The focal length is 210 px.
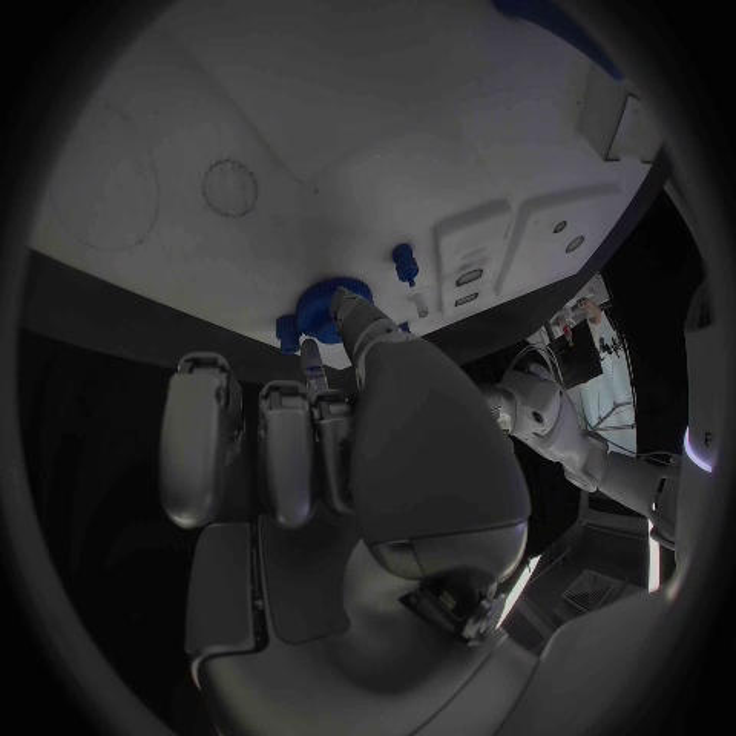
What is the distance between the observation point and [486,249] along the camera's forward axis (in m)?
0.122

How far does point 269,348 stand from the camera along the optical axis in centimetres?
19.3

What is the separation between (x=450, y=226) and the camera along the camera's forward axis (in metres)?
0.105

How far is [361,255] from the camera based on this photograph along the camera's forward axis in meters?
0.120

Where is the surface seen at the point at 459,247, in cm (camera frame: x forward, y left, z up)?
(11.8, -6.3, 6.3)

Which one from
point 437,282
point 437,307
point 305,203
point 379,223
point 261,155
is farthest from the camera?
point 437,307

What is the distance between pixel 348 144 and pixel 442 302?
5.97 inches

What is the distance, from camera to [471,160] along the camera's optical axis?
0.234 feet

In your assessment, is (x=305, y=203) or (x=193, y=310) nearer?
(x=305, y=203)

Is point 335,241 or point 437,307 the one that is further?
point 437,307

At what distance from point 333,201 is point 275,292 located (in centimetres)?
6.7

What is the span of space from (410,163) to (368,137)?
0.025 m

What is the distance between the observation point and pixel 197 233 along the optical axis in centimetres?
7.0

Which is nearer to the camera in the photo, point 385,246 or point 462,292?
point 385,246

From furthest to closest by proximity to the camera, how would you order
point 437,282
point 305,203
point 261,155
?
point 437,282 > point 305,203 > point 261,155

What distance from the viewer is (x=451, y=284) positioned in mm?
156

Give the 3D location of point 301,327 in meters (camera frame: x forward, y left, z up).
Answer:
(0.146, 0.045, 0.024)

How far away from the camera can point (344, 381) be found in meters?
0.387

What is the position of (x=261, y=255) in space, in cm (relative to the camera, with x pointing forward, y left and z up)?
(9.8, 5.5, 4.9)

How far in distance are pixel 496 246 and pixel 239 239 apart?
0.529ft

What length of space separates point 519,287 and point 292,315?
244 mm

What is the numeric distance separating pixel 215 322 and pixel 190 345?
46 mm

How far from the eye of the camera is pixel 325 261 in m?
0.117
